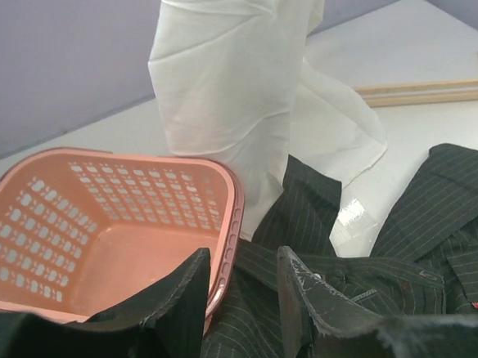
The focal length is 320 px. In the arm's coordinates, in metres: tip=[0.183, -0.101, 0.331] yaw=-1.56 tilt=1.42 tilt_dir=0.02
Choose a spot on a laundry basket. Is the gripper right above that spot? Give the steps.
Laundry basket: at (94, 225)
Where the gripper would land: (269, 335)
Error right in the image ≈ -0.280 m
Error up in the image ≈ 0.186 m
Image right, in the arm's axes = (cos(yaw), sin(yaw)) = (cos(-1.56), sin(-1.56)) = (0.011, -1.000)
Image up, in the arm's axes = (-sin(yaw), cos(yaw)) = (1.000, 0.011)
Move = error right * image right + error up * image up = -0.280 * (0.011, -1.000) + 0.186 * (1.000, 0.011) = (0.183, 0.282) m
Target = tip + move = (0.183, -0.101) + (0.183, 0.282) = (0.366, 0.181) m
Distance to move = sqrt(0.183^2 + 0.282^2) = 0.336 m
Lined up (within 0.02 m)? 0.336 >= 0.02, so no
